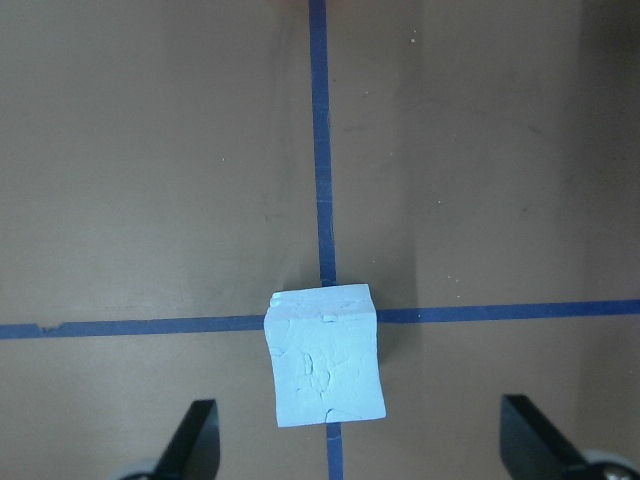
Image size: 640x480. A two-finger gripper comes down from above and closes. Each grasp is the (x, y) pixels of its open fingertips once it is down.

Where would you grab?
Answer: [[259, 353], [391, 341]]

